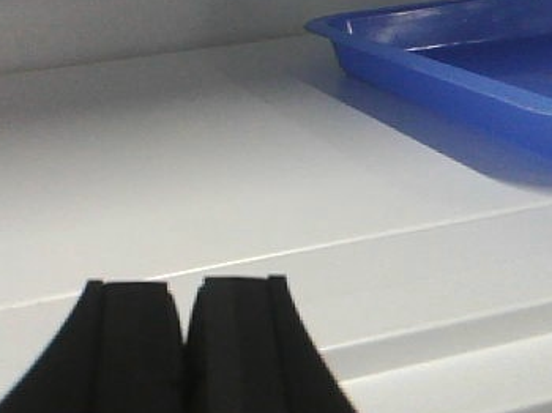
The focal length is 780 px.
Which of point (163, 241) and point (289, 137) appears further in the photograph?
point (289, 137)

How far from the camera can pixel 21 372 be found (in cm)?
20.3

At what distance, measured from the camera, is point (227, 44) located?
0.605 metres

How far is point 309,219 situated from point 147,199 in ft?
0.225

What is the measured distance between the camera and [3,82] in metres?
0.516

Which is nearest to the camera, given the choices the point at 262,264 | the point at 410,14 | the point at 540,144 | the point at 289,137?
the point at 262,264

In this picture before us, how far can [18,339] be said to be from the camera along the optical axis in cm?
21.7

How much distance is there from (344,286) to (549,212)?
0.088m

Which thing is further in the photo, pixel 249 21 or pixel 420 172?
pixel 249 21

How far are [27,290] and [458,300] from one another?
13.0 centimetres

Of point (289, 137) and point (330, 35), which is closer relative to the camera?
point (289, 137)

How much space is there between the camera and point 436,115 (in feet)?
1.275

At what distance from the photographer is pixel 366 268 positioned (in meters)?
0.251

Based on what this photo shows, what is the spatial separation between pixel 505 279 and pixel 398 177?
86 mm

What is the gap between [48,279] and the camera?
24.9 centimetres

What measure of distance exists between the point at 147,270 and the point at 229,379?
0.168 metres

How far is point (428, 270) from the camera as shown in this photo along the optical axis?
0.819 ft

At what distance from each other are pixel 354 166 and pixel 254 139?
2.35 inches

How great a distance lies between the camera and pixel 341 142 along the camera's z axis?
0.364 meters

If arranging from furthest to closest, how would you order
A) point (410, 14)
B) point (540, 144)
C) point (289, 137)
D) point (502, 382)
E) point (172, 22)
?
point (172, 22), point (410, 14), point (289, 137), point (540, 144), point (502, 382)

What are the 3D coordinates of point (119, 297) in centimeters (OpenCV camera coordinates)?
(-2.1, 1.2, 10.6)

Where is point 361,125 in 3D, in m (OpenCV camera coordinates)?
(0.042, -0.040, 0.385)

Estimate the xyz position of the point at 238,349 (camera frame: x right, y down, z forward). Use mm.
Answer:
(-5, 17, 95)
